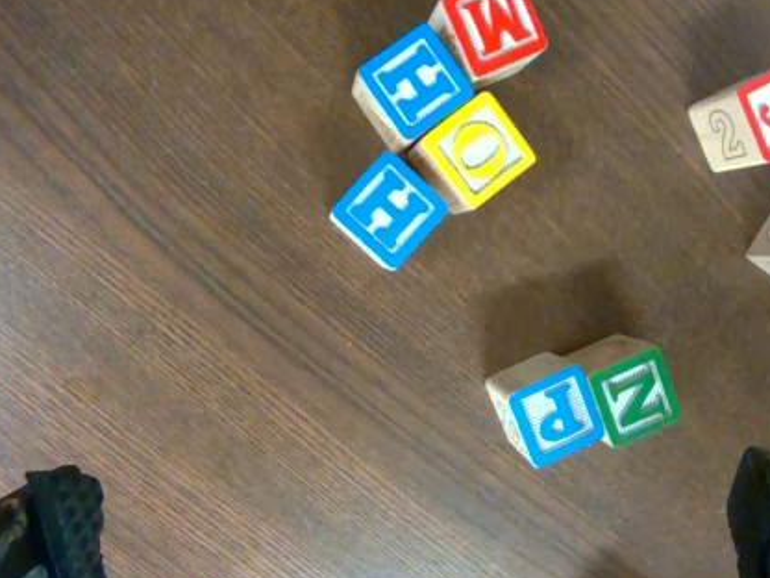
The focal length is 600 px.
hand lateral shift for the blue-faced cube at <389, 212> (meters): left 0.002
end effector to the blue block at <554, 406> axial (meters): 0.105
the blue-faced cube at <389, 212> forward distance from tips along the gripper's pointing direction (meters): 0.124
the blue block at <554, 406> L/R of the fingertips: right
